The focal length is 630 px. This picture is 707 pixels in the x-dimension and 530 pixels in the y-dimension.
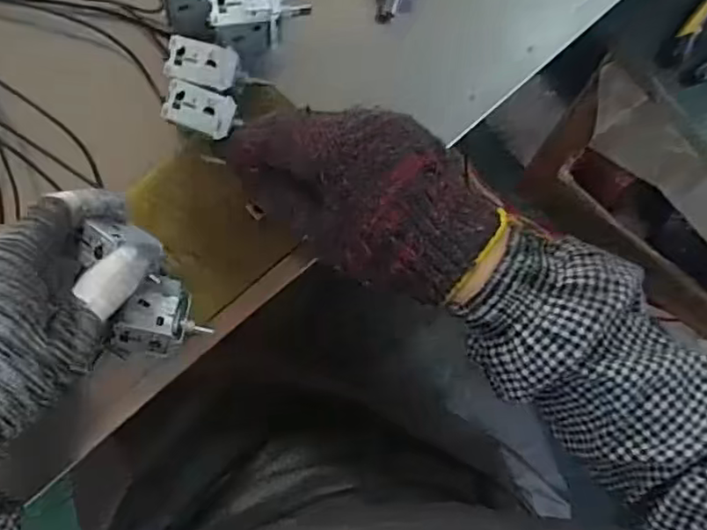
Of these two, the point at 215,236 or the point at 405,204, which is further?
the point at 215,236

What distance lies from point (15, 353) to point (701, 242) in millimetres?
591

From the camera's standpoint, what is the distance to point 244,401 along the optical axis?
481 mm

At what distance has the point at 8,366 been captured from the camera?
27.0 centimetres

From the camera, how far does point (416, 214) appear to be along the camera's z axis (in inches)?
12.23

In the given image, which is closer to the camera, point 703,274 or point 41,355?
point 41,355

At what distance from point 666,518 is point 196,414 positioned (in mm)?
316

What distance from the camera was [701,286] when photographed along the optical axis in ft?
2.060

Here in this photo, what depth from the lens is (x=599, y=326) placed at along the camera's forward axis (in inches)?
11.91

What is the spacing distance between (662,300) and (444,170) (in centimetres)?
39.9

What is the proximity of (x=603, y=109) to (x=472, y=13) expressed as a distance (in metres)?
0.200

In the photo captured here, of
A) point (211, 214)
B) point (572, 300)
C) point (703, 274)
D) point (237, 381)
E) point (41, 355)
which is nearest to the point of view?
point (41, 355)

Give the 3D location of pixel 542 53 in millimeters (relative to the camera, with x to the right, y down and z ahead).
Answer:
(124, -141, 442)

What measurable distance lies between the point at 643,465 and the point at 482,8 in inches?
12.24

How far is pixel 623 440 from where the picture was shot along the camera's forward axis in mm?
326

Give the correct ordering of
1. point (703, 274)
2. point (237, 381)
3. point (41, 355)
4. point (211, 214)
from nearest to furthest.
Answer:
point (41, 355)
point (211, 214)
point (237, 381)
point (703, 274)

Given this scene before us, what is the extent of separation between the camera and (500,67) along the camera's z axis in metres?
0.440

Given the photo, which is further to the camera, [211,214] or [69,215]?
[211,214]

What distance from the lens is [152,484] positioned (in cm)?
46.5

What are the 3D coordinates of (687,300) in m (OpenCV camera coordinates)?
(0.312, 0.034, 0.633)

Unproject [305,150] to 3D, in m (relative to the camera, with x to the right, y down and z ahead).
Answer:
(-0.025, -0.056, 0.312)

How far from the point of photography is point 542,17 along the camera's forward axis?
449mm

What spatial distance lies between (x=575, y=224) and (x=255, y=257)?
1.078 ft
